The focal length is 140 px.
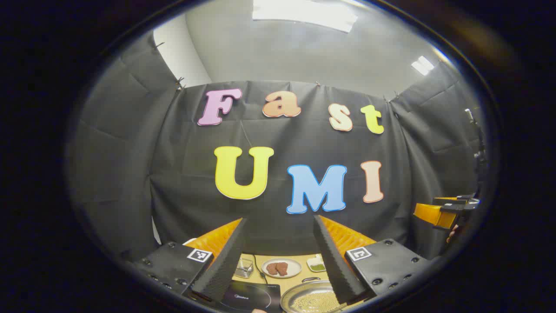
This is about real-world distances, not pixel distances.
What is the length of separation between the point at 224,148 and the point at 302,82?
2.953 ft

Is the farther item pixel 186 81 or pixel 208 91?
pixel 186 81

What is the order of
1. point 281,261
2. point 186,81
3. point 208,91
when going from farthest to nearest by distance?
point 186,81 > point 208,91 > point 281,261

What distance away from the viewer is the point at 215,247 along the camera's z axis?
0.268ft

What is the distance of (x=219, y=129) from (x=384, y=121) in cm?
139.8

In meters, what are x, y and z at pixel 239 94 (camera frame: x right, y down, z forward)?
(-0.301, -0.567, 0.959)

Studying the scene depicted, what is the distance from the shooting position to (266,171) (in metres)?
0.816

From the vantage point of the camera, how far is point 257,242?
0.692 meters

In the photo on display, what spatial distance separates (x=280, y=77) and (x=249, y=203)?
2.560 meters

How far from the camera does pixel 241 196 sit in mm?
762

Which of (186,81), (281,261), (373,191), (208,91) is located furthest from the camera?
(186,81)

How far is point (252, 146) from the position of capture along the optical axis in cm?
86.7

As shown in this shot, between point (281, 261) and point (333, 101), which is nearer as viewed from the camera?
point (281, 261)

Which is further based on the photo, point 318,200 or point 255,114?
point 255,114

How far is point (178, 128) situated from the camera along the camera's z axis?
852 millimetres

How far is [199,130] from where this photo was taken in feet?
2.841

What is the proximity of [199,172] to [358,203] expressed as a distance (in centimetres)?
106.6

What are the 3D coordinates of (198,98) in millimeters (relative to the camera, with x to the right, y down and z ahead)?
(-675, -579, 927)

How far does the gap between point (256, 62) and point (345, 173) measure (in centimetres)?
254.2

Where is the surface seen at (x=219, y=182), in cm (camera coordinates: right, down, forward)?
(-35.3, 16.3, 77.2)

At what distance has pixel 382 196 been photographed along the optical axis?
2.595 feet

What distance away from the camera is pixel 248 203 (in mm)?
756

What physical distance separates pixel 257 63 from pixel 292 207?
2.656m
